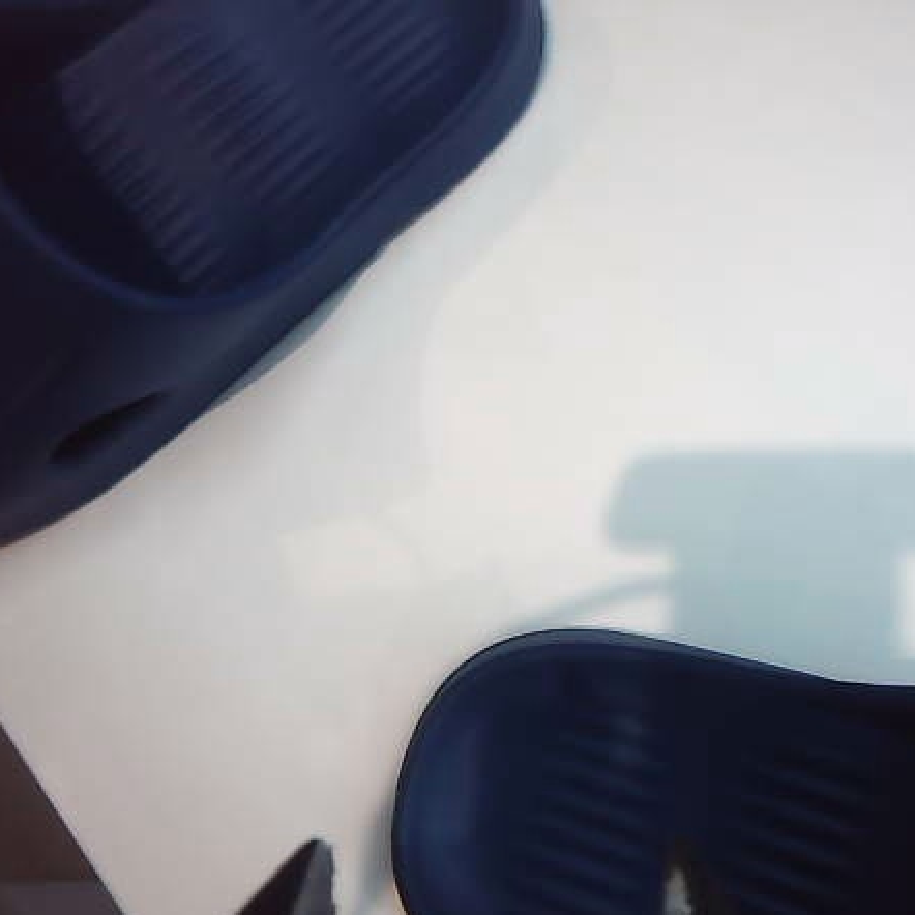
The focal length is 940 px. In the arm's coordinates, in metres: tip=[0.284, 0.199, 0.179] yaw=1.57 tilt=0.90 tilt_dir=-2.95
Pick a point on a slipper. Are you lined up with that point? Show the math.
Slipper: pixel (154, 176)
Spot straight below the gripper: (678, 838)
Error right in the image ≈ -0.142 m
Error up in the image ≈ 0.171 m
Image right, in the arm's axes = (cos(yaw), sin(yaw)) = (cos(1.57), sin(1.57)) = (0.001, 1.000)
Image up, in the arm's axes = (-sin(yaw), cos(yaw)) = (-1.000, 0.001)
Move = error right * image right + error up * image up = -0.142 * (0.001, 1.000) + 0.171 * (-1.000, 0.001) = (-0.171, -0.142) m
Target = tip + move = (0.284, 0.199) + (-0.171, -0.142) = (0.113, 0.057) m
Distance to move = sqrt((-0.171)^2 + (-0.142)^2) = 0.222 m
Lined up (within 0.02 m)? 0.222 >= 0.02, so no
